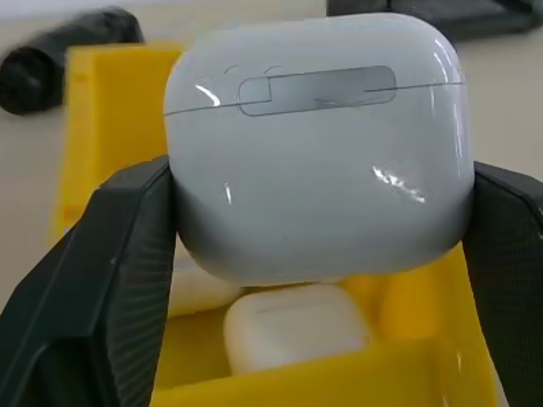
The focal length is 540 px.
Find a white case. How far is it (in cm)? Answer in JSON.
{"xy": [317, 148], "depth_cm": 9.0}
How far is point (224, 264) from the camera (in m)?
0.09
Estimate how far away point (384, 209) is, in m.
0.09
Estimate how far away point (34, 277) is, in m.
0.06
